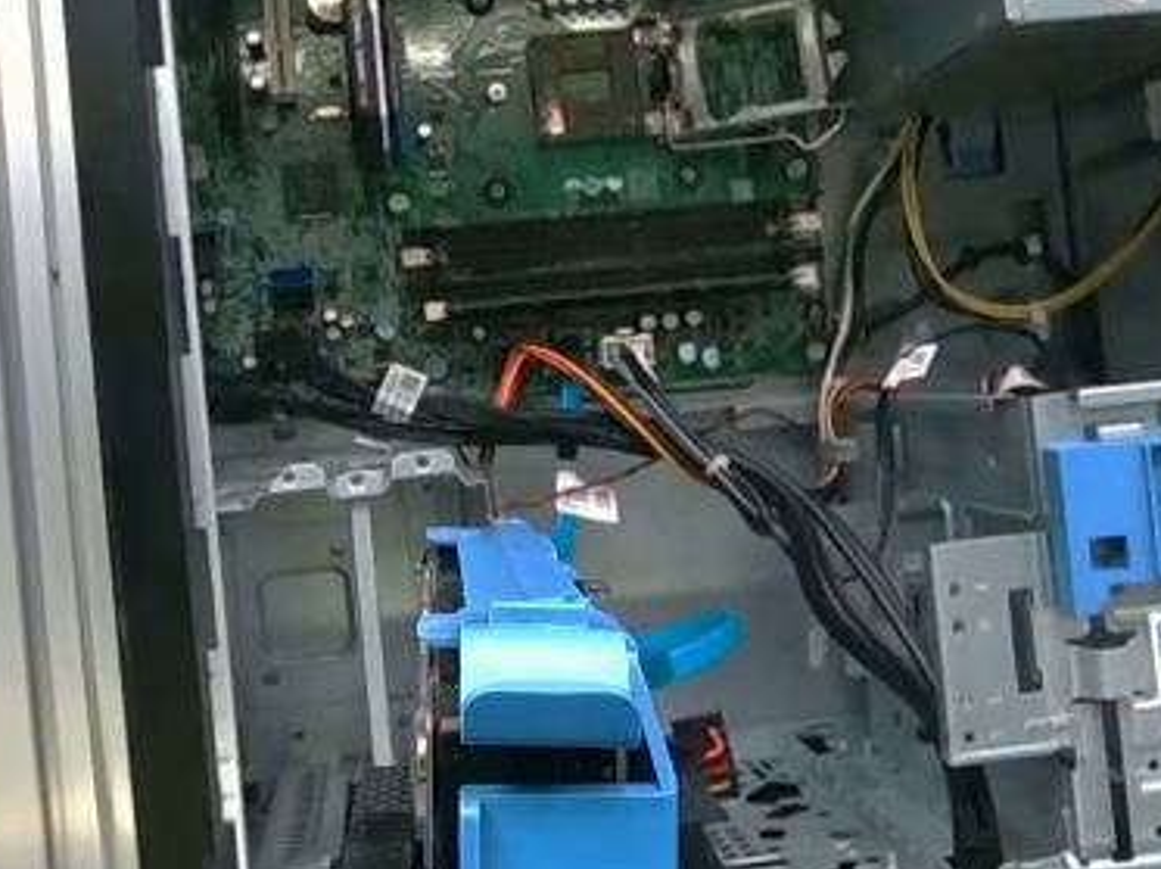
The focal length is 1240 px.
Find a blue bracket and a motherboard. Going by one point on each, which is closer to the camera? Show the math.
Blue bracket: at (564, 864), depth ≈ 11.7 cm
Motherboard: at (502, 48), depth ≈ 48.1 cm
Comparison: 11.7 < 48.1
Closer to the camera: blue bracket
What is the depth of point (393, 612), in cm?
48.5
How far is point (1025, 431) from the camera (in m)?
0.34
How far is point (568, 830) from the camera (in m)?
0.12
